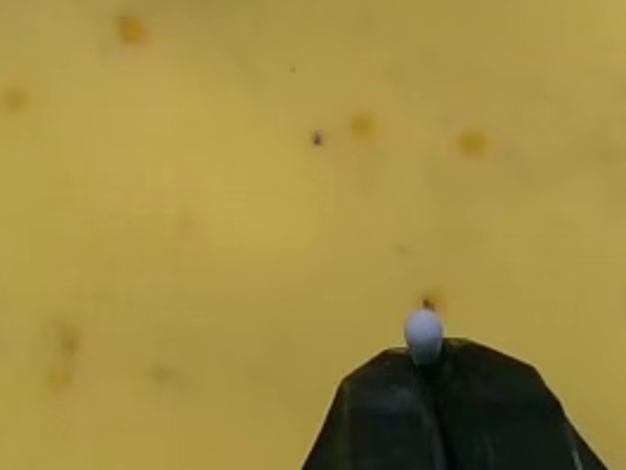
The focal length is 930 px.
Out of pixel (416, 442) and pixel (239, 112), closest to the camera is pixel (416, 442).
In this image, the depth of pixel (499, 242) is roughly sixteen centimetres.
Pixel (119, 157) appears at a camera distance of sixteen centimetres.
